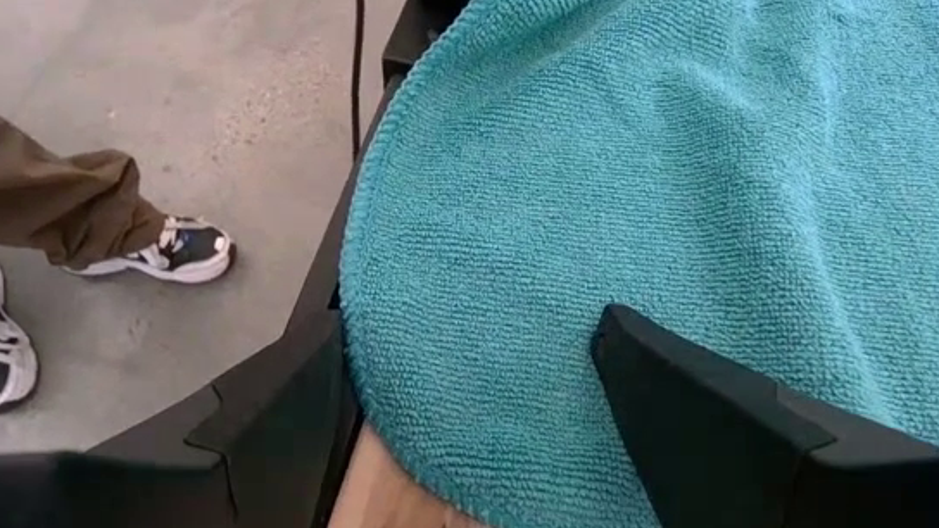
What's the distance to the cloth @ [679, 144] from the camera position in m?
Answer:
around 0.131 metres
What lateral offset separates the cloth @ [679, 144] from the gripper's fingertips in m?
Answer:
right: 0.048 metres
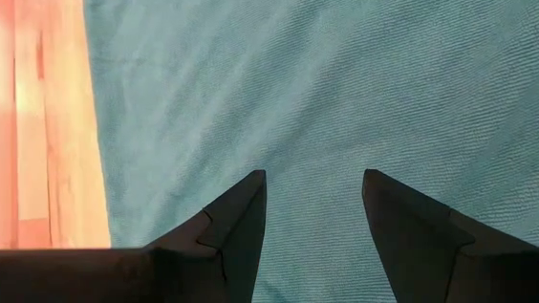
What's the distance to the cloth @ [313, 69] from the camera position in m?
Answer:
around 0.155 metres
